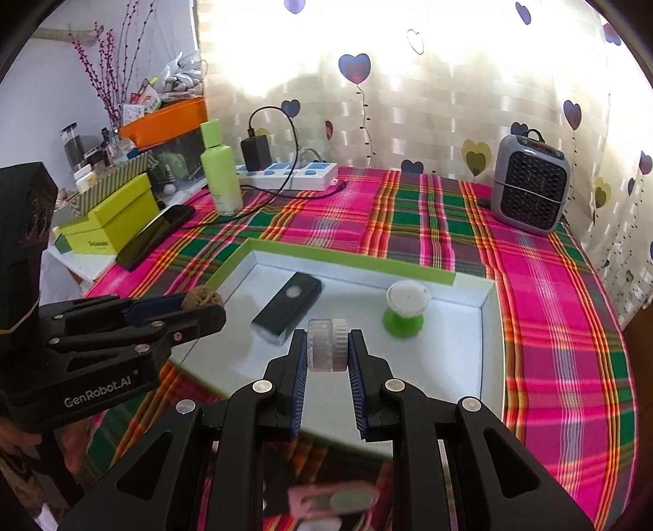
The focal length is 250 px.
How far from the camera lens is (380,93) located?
0.38 metres

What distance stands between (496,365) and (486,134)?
438 mm

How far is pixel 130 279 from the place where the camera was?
0.28 m

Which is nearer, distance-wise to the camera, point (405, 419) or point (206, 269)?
point (405, 419)

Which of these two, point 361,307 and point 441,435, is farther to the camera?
point 361,307

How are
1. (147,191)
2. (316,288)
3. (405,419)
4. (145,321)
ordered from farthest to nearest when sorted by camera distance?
(147,191) → (316,288) → (145,321) → (405,419)

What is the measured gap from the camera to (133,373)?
0.224ft

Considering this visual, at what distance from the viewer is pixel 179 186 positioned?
1.709 ft

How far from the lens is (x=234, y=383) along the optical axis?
6.65 inches

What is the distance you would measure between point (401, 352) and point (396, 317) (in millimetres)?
28

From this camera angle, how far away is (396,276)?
0.21m

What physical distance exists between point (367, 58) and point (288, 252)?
38.7 cm

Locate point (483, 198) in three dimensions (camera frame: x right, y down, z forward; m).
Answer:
(0.262, -0.113, 0.353)

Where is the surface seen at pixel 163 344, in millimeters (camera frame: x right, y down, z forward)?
(-78, 37, 98)

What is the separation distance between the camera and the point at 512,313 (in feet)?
0.61

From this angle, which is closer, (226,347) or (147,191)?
(226,347)

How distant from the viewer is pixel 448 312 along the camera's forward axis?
199 mm

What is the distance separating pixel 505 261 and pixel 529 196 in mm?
109

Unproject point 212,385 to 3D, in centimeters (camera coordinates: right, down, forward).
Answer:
(-8.7, 9.1, 16.3)

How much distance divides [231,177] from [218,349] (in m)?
0.26

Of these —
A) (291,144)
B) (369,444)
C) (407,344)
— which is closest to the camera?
(369,444)

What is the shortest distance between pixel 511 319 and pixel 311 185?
34.4 centimetres

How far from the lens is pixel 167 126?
40.6cm
